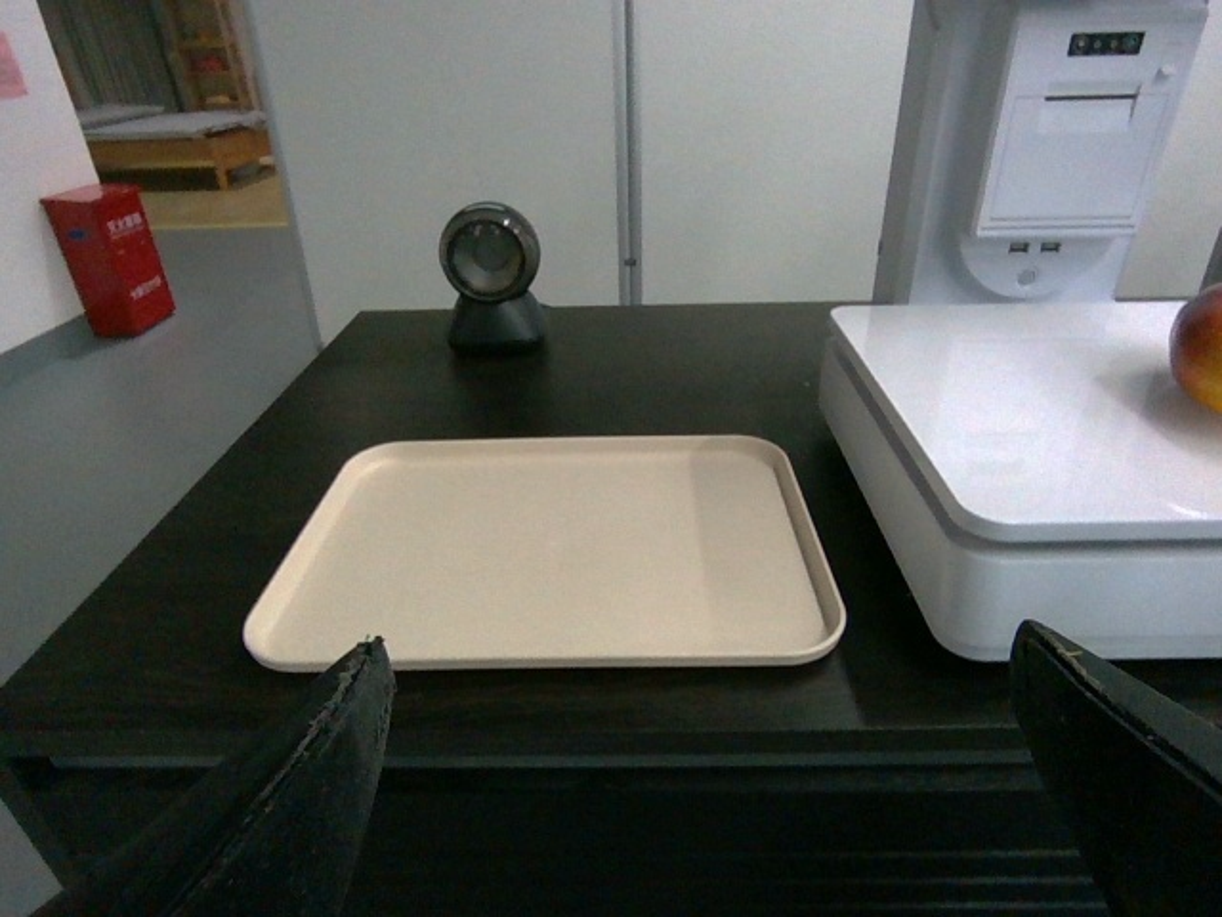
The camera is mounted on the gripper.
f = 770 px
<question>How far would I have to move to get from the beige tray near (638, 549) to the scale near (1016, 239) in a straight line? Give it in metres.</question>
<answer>0.395 metres</answer>
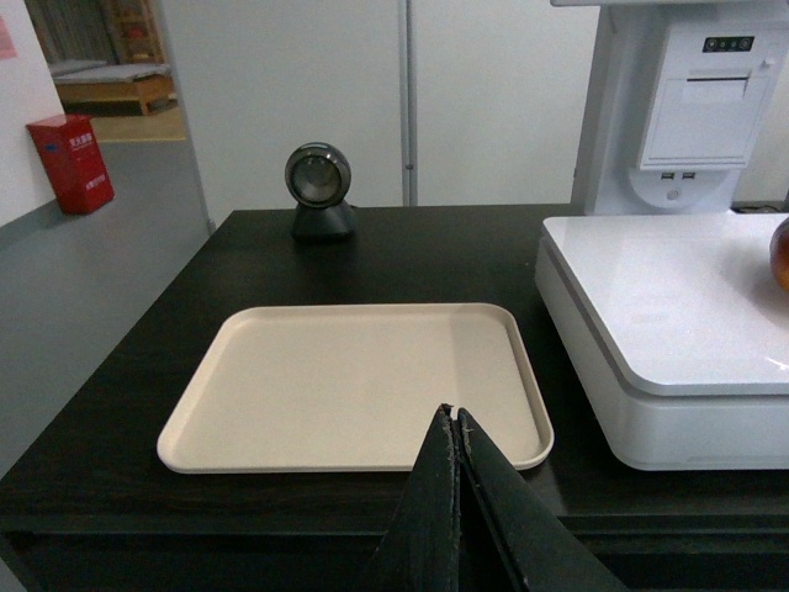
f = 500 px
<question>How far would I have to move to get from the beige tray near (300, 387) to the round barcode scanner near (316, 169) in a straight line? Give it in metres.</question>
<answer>0.357 metres</answer>
